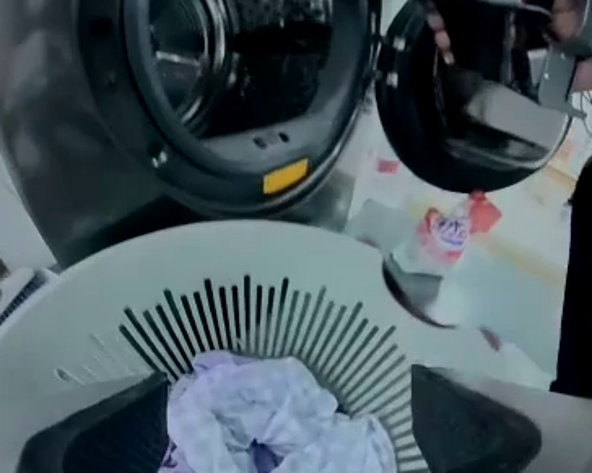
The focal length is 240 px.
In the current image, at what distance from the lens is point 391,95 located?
1.407 ft

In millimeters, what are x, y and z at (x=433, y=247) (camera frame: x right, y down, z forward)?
(348, 26, 579)

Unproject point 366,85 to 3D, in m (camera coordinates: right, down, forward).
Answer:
(0.139, -0.298, 0.436)

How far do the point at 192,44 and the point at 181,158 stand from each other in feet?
1.922

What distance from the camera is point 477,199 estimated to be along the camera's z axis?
1.702 ft

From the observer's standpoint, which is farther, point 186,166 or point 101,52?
point 186,166

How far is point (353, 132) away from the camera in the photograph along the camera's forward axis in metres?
0.477

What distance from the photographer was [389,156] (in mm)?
877

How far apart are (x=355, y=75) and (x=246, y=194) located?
0.322m

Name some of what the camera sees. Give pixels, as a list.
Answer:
- crumpled lavender-and-white cloth (269, 468)
- basket (296, 309)

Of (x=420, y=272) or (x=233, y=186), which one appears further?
(x=420, y=272)

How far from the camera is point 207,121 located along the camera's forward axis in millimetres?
672

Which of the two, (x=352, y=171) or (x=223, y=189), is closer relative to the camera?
(x=223, y=189)

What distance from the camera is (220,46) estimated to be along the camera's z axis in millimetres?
600

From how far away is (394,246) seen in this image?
0.722 metres

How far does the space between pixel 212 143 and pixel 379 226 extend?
2.082 ft

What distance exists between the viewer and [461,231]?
0.560 metres

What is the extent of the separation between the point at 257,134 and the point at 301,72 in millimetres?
295
